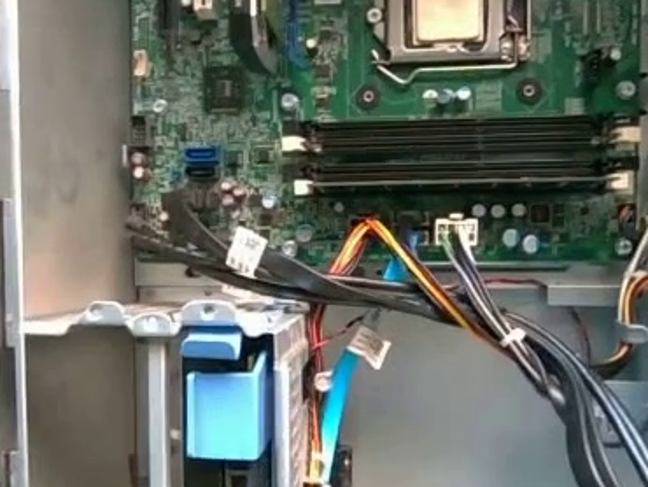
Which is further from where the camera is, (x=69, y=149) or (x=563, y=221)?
(x=563, y=221)

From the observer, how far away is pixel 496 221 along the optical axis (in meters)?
0.34

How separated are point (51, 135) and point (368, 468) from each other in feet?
0.74

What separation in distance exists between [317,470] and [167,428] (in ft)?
0.30

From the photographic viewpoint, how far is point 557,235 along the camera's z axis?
1.103 ft

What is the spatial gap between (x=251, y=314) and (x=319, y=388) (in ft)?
0.26

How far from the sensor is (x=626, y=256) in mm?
334

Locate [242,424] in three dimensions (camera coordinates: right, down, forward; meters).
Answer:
(-0.025, 0.055, 0.206)

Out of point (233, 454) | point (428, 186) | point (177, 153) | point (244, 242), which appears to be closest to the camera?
point (233, 454)

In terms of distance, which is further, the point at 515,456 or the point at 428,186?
the point at 515,456

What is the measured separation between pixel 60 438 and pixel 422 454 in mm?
184

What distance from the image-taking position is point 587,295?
0.34 m

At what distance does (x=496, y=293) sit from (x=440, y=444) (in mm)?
84

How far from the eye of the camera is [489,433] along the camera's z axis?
0.36m

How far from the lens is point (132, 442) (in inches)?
13.93

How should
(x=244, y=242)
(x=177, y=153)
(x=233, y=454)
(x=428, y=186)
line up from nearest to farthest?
(x=233, y=454)
(x=244, y=242)
(x=428, y=186)
(x=177, y=153)

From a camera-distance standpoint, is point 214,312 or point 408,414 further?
point 408,414

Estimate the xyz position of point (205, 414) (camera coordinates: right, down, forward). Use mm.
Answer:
(-36, 52, 206)

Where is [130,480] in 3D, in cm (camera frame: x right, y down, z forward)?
(-10.0, 12.3, 34.6)

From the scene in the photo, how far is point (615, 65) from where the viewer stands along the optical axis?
1.097ft

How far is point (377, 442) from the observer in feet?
1.19

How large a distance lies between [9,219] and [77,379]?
0.11 metres

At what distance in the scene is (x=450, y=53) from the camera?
337 mm
